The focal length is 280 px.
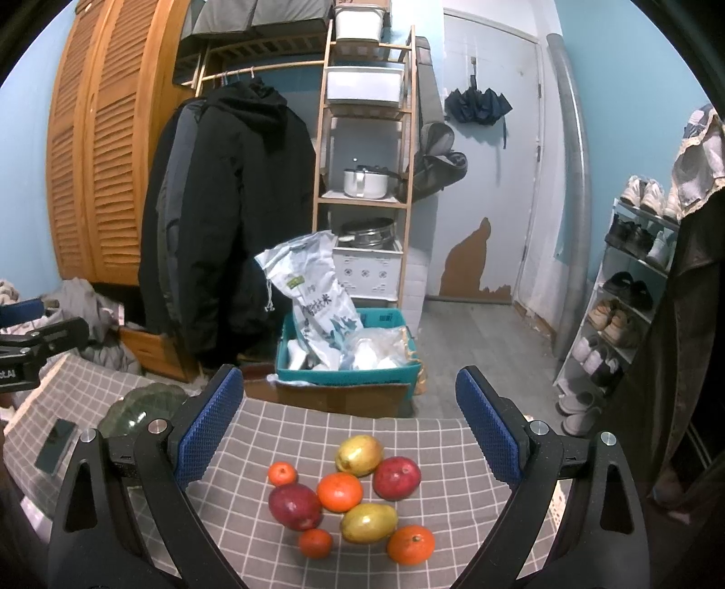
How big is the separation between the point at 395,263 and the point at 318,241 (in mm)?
257

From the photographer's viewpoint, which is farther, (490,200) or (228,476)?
(490,200)

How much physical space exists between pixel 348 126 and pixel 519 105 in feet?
3.99

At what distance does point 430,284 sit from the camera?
70.06 inches

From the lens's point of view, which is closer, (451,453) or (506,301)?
(451,453)

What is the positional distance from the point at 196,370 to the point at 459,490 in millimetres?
1045

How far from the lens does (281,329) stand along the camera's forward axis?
79.7cm

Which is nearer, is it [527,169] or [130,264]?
[130,264]

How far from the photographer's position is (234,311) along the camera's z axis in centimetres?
78.4

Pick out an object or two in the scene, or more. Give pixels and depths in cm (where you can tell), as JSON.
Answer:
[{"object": "grey checked tablecloth", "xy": [281, 435], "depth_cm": 43.4}, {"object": "dark phone", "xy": [56, 444]}]

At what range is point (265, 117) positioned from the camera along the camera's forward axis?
2.194 ft

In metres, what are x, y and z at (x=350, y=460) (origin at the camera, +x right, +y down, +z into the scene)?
(0.000, 0.240, 0.351)

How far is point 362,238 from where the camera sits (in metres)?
0.95

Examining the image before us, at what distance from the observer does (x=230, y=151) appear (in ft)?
2.00

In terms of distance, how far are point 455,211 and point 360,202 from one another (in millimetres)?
988

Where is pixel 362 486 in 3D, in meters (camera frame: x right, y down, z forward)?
(0.017, 0.277, 0.332)

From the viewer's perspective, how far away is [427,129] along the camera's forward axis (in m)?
0.77

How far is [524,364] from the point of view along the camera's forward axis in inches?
46.78
